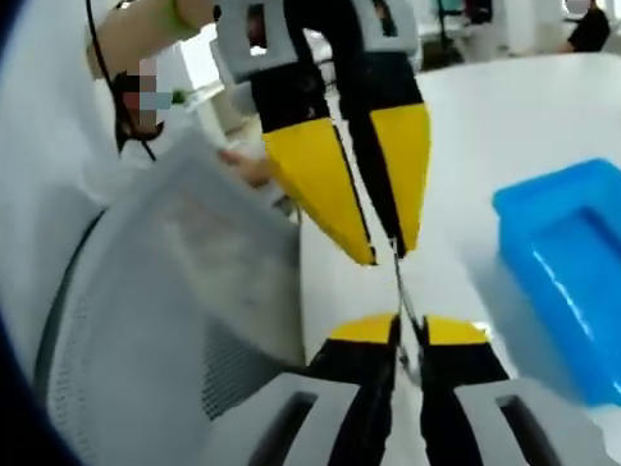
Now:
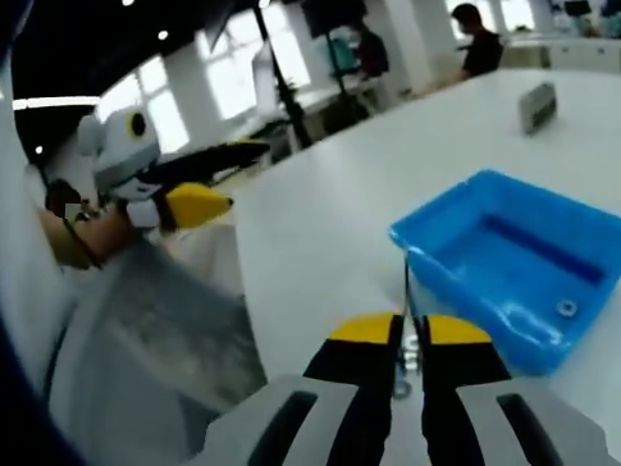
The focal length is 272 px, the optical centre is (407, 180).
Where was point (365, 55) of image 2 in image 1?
[470, 2]
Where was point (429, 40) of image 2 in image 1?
[536, 3]
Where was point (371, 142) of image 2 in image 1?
[472, 89]
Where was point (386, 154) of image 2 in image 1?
[487, 105]
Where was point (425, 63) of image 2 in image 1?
[529, 25]
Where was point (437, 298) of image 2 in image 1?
[521, 288]
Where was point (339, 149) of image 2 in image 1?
[441, 87]
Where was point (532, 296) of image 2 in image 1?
[612, 315]
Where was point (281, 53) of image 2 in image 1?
out of view
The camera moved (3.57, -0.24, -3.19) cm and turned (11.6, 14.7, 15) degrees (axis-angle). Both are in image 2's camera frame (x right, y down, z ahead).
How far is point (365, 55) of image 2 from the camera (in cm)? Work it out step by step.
Match in image 1: (470, 2)
Lens distortion: too large to triangulate
Estimated depth ≈ 227.5 cm
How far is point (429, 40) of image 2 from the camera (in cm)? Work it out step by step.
Match in image 1: (536, 3)
Lens distortion: too large to triangulate
Estimated depth ≈ 349.5 cm
